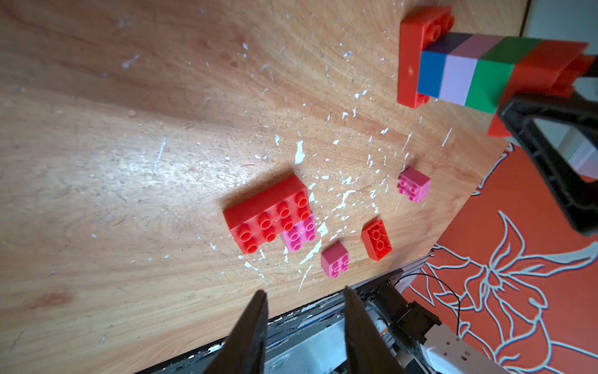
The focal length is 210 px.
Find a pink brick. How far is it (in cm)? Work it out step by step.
Location: (335, 256)
Opposite edges: (323, 269), (348, 252)
Apparent span = √((348 − 323)² + (269 − 252)²) = 30 px
Actual span ≈ 3.8 cm
Distance = focal length × actual span ÷ apparent span = 210 × 3.8 ÷ 30 = 26.6 cm
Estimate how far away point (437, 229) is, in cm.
54.1
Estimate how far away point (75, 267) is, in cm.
11.9
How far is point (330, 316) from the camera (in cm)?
42.2
